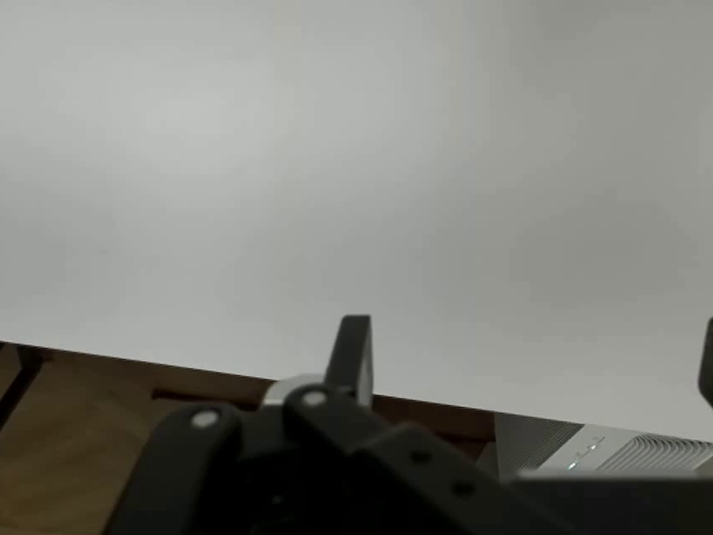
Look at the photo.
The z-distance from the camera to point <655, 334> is 21in.
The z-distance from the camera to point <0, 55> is 17in.
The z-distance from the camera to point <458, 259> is 20in.
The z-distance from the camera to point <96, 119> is 18in.
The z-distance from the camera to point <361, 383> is 5in.
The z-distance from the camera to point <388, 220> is 19in.
